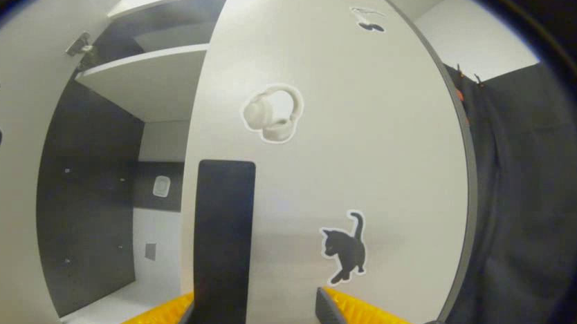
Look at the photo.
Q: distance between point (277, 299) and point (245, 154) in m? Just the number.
0.114

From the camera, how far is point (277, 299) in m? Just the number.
0.122

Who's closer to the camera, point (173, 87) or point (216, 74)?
point (216, 74)

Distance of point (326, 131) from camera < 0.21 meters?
yes

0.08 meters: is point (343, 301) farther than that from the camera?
yes

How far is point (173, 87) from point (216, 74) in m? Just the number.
0.219

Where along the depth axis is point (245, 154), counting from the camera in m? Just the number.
0.143

